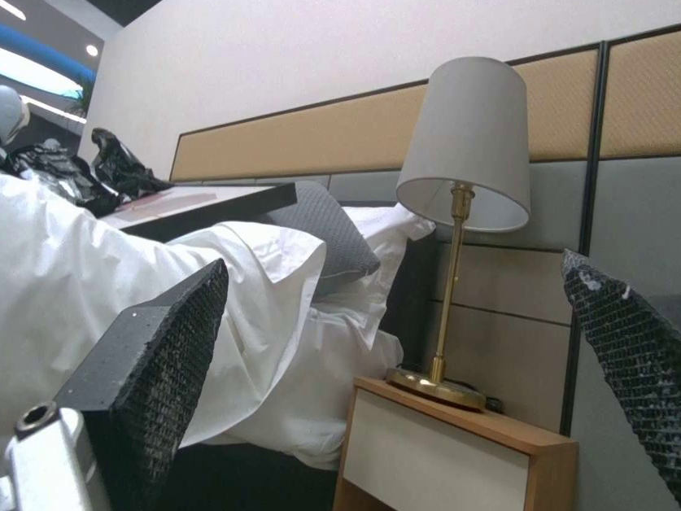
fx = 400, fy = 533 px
What's the camera's distance to the surface at (662, 281)? Report lengths in millimetres. Return JSON.
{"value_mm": 707}
Which is the far one, the surface at (301, 414) or the surface at (91, 267)? Return JSON.
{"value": "surface at (301, 414)"}
How far from the camera would you say the surface at (80, 389) is? Report lengths in millimetres. Return JSON.
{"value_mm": 78}
In three-dimensional space, how far apart are the surface at (9, 231) and the surface at (662, 281)? Report lengths in millimetres. Return JSON.
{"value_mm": 1001}
Tell me if the surface at (54, 220) is nearer to the camera than 750 mm. Return JSON.
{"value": true}
Depth to the surface at (9, 231), please. Report lengths in millimetres. Return JSON.
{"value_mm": 447}
Give me the range from the camera to the surface at (93, 290). Report lengths in millimetres. Return JSON.
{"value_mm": 491}
